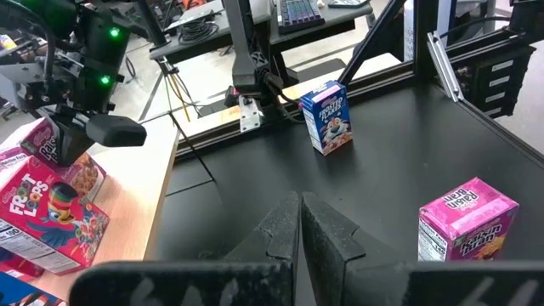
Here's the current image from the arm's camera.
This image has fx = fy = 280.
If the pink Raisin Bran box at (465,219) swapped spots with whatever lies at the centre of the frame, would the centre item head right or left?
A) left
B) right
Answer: B) right
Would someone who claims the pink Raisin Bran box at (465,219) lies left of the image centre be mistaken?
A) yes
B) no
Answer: A) yes
